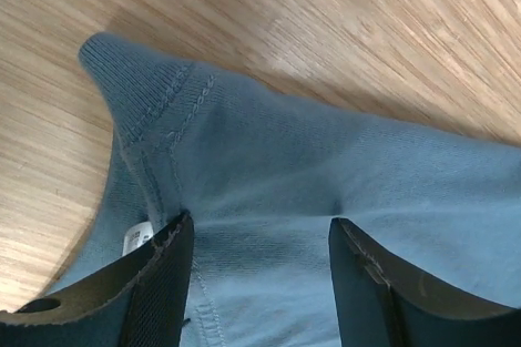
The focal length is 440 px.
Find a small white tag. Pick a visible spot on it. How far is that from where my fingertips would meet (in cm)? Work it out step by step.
Where the fingertips would meet: pixel (263, 223), depth ≈ 14.9 cm
Small white tag: pixel (141, 228), depth ≈ 14.8 cm
Ahead = object depth − fingertip depth = 14.8 − 14.9 = -0.1 cm
Right of the fingertips ≈ -4.2 cm
Down from the fingertips ≈ 0.2 cm
Total distance = √(ahead² + right² + down²) = √((-0.1)² + (-4.2)² + 0.2²) = 4.2 cm
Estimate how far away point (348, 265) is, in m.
0.11
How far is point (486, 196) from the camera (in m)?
0.18
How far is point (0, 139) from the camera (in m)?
0.12
